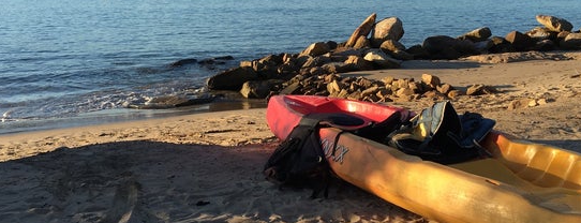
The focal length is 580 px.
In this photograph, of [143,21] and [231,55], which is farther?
[143,21]

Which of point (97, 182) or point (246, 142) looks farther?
point (246, 142)

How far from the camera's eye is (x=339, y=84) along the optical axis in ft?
40.5

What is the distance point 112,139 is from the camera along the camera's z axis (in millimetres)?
8412

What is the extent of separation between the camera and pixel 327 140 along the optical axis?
18.4ft

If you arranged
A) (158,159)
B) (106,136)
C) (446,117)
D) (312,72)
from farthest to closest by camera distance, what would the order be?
1. (312,72)
2. (106,136)
3. (158,159)
4. (446,117)

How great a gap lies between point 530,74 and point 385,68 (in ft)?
11.9

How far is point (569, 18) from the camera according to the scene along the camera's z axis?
36.5 m

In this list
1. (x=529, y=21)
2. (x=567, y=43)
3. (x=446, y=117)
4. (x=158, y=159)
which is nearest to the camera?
(x=446, y=117)

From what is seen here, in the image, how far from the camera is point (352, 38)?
66.7ft

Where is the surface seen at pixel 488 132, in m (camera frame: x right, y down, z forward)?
(1.88, 0.20, 5.53)

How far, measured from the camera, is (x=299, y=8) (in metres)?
57.9

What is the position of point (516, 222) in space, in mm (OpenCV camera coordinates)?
(1485, 730, 3840)

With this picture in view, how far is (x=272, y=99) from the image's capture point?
300 inches

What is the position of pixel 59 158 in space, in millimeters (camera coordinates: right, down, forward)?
(-2627, 530, 6557)

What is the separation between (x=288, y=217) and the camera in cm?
476

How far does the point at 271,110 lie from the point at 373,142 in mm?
2337

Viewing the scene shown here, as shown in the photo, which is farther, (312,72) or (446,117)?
(312,72)

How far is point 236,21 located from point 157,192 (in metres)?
34.4

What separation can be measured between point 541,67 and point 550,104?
6.02 meters

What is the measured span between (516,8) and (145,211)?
1929 inches

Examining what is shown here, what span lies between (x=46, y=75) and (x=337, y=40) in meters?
14.1

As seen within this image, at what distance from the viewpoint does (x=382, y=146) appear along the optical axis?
5150 millimetres
